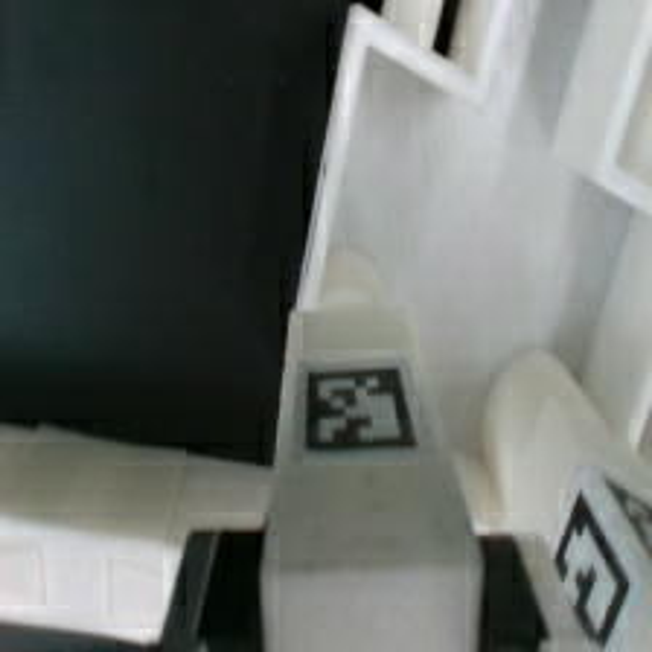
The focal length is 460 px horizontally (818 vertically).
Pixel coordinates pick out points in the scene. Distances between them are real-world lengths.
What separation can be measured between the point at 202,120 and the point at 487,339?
104 millimetres

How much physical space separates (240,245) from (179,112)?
30 mm

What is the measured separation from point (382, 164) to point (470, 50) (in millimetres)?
33

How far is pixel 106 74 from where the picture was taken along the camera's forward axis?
0.14 metres

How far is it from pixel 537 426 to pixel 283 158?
9.1cm

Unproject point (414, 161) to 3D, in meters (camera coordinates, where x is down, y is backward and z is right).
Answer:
(-0.029, -0.148, 0.027)

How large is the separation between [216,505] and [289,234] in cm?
5.5

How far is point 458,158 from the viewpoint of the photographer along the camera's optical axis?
0.486 feet

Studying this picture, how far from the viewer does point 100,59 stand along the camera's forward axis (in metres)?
0.14

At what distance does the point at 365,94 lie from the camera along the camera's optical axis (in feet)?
0.47

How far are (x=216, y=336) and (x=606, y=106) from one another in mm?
126

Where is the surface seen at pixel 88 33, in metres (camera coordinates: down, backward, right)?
(-0.048, -0.138, -0.072)

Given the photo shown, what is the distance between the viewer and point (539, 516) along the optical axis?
0.427ft

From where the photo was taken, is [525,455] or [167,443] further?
[167,443]

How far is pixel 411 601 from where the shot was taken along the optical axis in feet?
0.21

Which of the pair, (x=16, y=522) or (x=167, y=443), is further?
(x=167, y=443)

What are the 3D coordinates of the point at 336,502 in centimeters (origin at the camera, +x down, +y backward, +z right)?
(1.6, -7.0, 0.1)

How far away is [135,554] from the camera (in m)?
0.14

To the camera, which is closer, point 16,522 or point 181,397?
point 16,522

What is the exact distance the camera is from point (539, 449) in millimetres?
135

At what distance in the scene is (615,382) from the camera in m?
0.15
